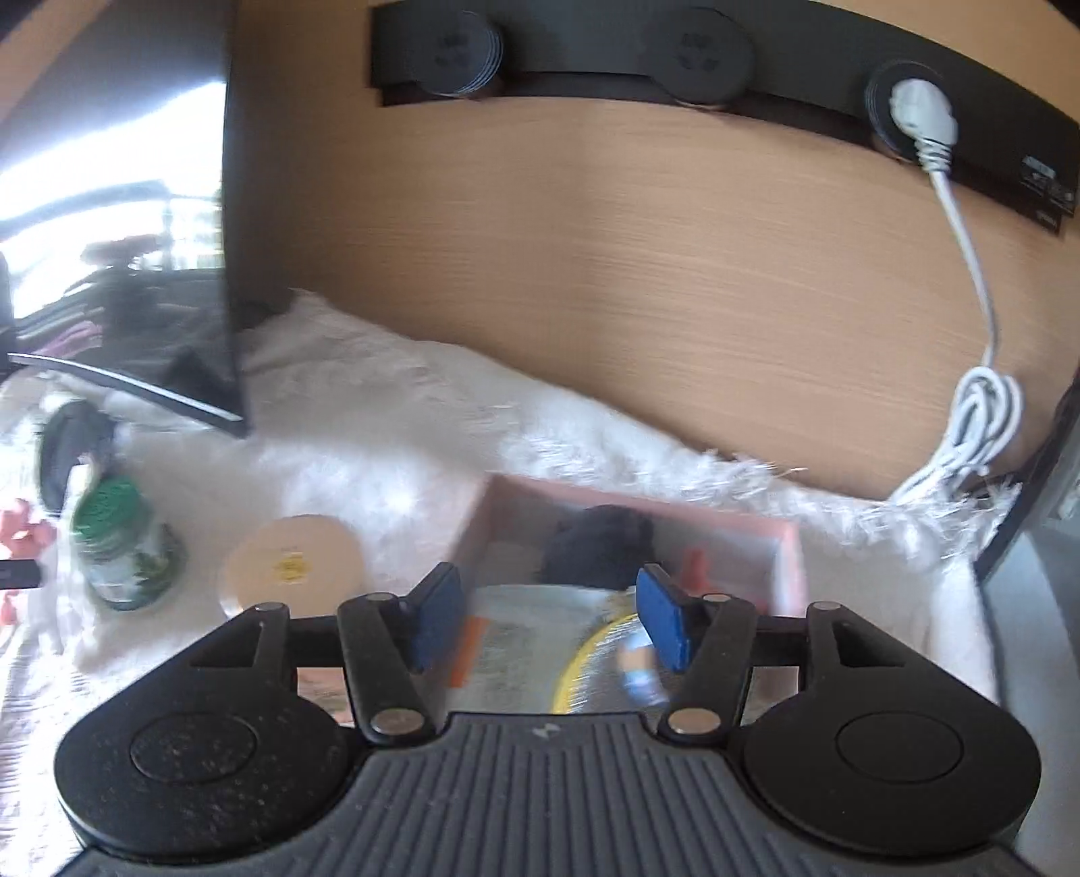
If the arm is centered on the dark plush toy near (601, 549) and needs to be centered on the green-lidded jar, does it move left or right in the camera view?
Left

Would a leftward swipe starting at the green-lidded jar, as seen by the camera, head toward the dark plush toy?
No

